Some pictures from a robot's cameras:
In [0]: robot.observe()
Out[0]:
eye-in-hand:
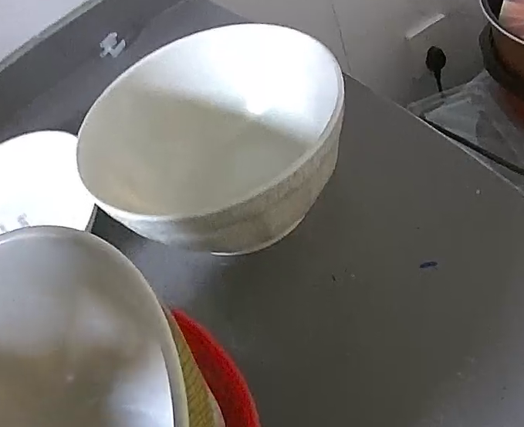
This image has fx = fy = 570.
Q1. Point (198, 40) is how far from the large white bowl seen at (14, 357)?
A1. approx. 9.2 in

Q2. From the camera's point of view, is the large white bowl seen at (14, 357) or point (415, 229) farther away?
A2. point (415, 229)

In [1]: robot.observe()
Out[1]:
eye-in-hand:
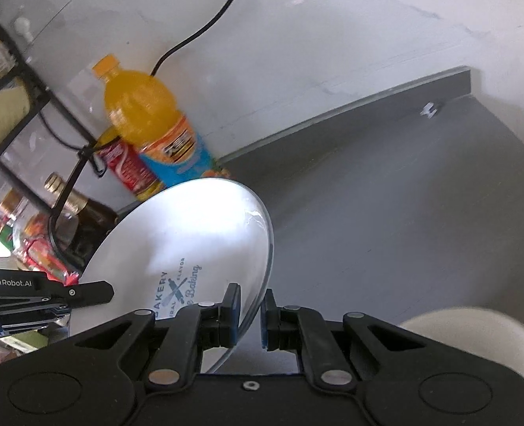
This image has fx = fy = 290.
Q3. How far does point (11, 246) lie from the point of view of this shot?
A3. approx. 13.9 in

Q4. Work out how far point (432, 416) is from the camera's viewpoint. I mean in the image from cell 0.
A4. approx. 9.6 in

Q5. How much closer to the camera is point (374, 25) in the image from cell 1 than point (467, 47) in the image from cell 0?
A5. 21.7 in

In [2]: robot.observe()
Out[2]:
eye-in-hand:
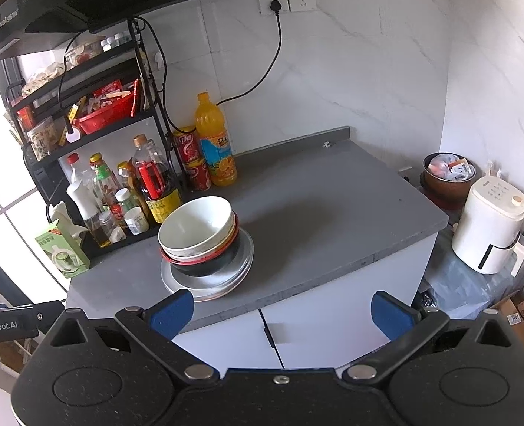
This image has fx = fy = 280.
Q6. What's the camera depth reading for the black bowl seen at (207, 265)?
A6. approx. 18.9 in

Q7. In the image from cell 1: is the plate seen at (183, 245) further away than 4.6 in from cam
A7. yes

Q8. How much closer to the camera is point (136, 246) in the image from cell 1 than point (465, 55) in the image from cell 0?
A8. 26.3 in

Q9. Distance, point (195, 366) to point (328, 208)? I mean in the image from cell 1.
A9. approx. 12.9 in

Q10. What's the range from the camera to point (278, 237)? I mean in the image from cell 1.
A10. approx. 14.9 in

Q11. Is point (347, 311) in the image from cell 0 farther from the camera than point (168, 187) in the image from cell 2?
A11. no

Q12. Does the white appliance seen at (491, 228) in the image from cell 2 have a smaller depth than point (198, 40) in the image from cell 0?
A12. no

